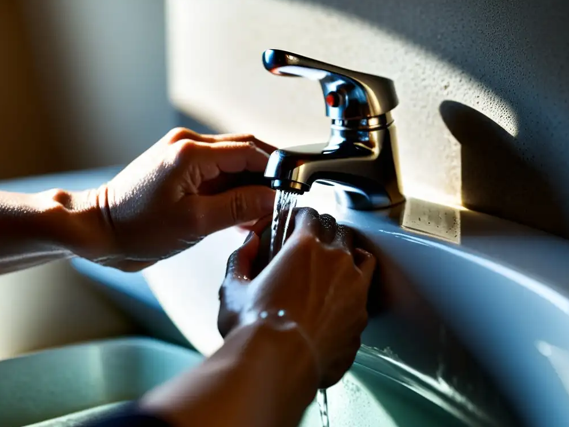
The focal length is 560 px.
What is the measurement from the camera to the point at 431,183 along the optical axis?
0.56 m

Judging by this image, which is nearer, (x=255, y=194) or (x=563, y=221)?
(x=563, y=221)

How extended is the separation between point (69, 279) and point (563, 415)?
0.68 metres

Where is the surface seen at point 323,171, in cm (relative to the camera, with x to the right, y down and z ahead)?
(3, -3, 47)

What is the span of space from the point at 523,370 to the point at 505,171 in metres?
0.18

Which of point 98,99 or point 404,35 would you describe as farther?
point 98,99

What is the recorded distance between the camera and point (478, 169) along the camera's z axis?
514 millimetres

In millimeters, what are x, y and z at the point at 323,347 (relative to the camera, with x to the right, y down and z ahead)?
(25, 88, 373)

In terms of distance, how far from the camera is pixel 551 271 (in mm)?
398

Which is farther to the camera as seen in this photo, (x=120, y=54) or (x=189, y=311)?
(x=120, y=54)

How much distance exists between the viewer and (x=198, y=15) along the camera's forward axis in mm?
807

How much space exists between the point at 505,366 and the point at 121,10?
0.82m

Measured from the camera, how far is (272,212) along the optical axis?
562 millimetres

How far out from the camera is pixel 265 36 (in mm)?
712

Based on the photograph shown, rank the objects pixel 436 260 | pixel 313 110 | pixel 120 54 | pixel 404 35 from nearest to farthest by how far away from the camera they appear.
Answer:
1. pixel 436 260
2. pixel 404 35
3. pixel 313 110
4. pixel 120 54

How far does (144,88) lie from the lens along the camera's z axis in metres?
0.95

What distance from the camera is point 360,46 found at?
1.96 feet

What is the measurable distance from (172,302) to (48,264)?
21 cm

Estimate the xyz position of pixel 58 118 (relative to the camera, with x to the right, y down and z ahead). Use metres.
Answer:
(-0.46, -0.19, 1.14)

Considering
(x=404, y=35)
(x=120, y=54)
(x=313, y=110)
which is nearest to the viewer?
(x=404, y=35)

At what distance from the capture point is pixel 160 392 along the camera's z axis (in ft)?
1.00

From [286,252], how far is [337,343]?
0.24ft

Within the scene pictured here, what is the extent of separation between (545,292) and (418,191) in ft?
0.72
